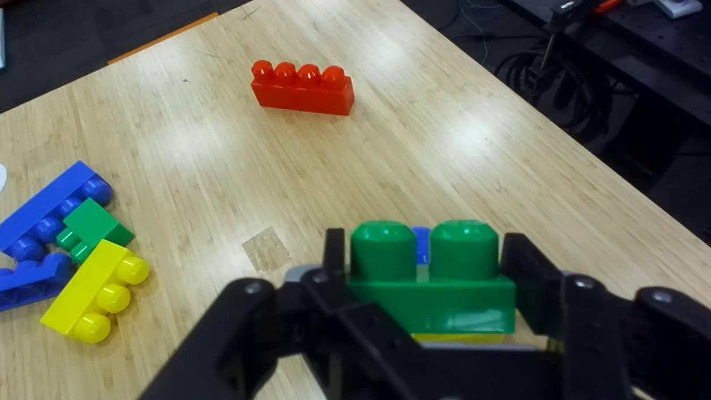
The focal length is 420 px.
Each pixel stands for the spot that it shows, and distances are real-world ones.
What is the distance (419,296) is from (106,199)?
0.492 metres

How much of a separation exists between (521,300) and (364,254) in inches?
2.29

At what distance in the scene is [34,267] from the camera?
0.445 metres

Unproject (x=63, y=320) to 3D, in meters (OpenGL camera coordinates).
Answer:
(-0.284, -0.117, -0.402)

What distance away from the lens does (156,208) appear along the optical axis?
0.503 m

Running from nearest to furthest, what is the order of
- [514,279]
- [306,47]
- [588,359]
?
[588,359], [514,279], [306,47]

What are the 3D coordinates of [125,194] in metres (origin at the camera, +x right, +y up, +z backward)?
(-0.290, 0.008, -0.523)

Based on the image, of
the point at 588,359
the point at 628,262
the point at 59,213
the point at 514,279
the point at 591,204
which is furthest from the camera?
the point at 59,213

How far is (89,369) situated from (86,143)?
32.8cm

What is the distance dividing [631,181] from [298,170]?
0.539m

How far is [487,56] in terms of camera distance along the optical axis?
181.9cm

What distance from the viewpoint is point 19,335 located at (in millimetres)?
440

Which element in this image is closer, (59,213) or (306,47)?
(59,213)

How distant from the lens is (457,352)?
3.73 inches

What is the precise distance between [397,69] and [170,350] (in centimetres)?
43.9

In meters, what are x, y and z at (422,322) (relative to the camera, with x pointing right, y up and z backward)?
(0.024, -0.045, -0.151)

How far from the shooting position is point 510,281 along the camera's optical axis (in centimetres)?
15.1

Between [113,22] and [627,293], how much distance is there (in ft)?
9.549

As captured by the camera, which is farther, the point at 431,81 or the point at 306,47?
the point at 306,47

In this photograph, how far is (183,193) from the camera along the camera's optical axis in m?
0.510

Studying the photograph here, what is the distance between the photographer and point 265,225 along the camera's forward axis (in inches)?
18.35

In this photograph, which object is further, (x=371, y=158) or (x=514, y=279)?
(x=371, y=158)

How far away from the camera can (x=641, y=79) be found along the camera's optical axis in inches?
18.53
